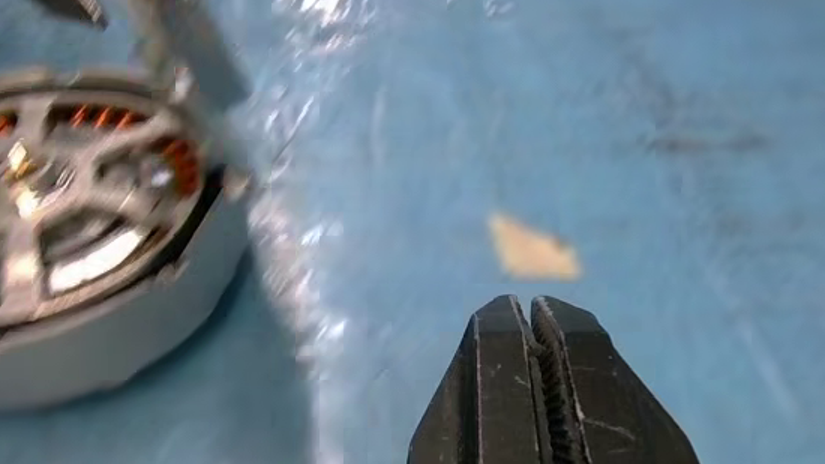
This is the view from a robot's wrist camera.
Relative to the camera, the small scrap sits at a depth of 18.4 cm.
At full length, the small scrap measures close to 3.0 cm.
